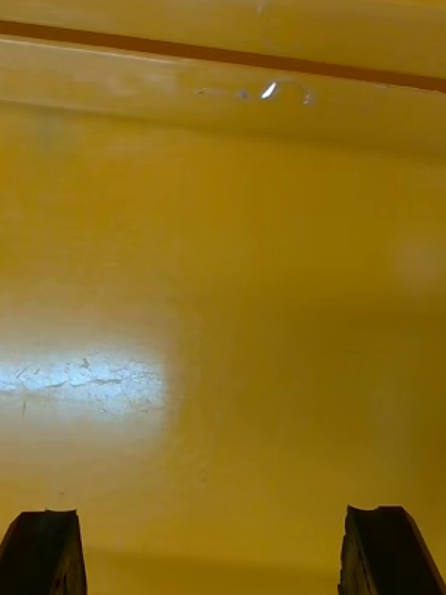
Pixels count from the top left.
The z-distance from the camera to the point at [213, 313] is 23.2 cm.
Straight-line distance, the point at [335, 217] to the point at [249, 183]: 3.4 cm.
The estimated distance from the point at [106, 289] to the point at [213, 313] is 4.3 cm.
